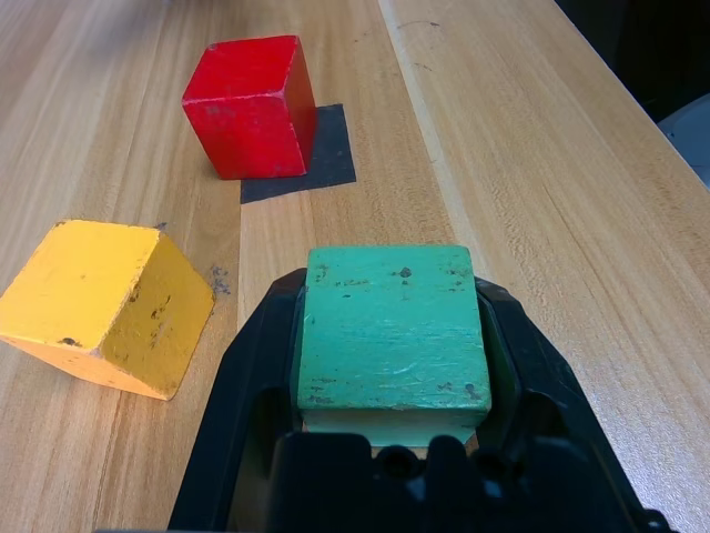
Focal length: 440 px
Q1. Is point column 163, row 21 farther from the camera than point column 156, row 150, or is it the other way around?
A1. point column 163, row 21

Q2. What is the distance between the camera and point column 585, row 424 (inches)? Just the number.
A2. 2.9

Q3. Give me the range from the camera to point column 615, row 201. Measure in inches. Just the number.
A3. 6.3

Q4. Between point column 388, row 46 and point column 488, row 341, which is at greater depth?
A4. point column 388, row 46

